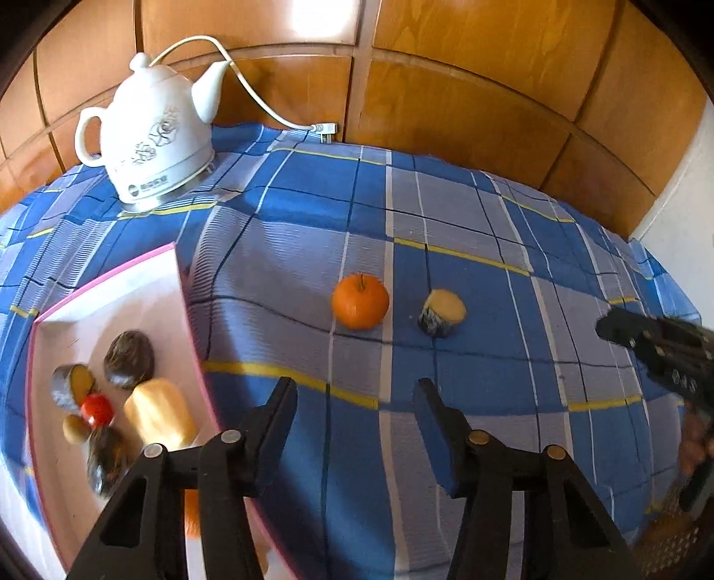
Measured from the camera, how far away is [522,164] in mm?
379

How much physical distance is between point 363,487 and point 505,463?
87 millimetres

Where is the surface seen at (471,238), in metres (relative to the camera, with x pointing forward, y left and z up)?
(0.281, -0.131, 0.082)

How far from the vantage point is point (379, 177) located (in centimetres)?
31.8

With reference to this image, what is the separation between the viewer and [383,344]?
19.8cm

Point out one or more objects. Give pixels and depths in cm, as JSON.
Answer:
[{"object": "pink-edged white tray", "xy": [134, 289], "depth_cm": 18.2}, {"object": "white electric kettle", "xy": [154, 142], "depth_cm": 19.1}]

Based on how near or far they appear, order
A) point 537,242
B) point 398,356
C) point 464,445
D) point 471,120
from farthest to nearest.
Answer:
point 471,120 > point 537,242 > point 398,356 > point 464,445

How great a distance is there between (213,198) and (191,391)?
0.196 metres

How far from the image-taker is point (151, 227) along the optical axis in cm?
22.6

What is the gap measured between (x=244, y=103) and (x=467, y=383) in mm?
490

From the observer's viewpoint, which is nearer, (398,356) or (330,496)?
(330,496)

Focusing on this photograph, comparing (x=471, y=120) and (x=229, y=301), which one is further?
(x=471, y=120)

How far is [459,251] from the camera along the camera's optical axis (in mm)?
265

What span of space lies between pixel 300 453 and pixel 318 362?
61mm

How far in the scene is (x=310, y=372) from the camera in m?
0.161

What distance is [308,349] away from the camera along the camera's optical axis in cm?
17.6

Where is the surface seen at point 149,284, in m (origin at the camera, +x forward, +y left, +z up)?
(0.187, 0.177, 0.023)

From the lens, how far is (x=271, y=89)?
12.08 inches
